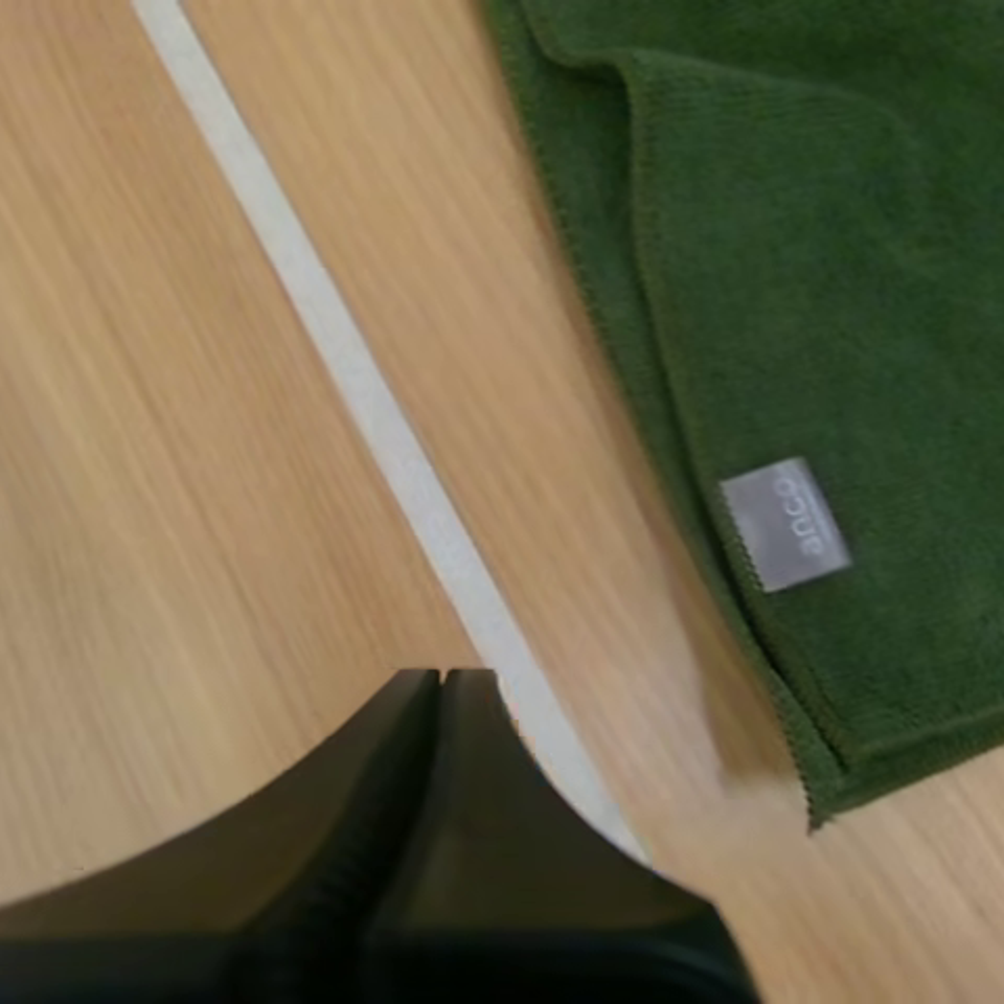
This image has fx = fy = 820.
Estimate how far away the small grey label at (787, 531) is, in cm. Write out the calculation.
True size ≈ 3.2 cm
Endpoints: (760, 466), (809, 580)
Apparent size = √((809 − 760)² + (580 − 466)²) = 124 px
Depth = focal length × true size / apparent size = 820 × 3.2 / 124 = 21.2 cm
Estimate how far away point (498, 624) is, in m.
0.21
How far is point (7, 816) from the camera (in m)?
0.19
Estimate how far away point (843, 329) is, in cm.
23.0
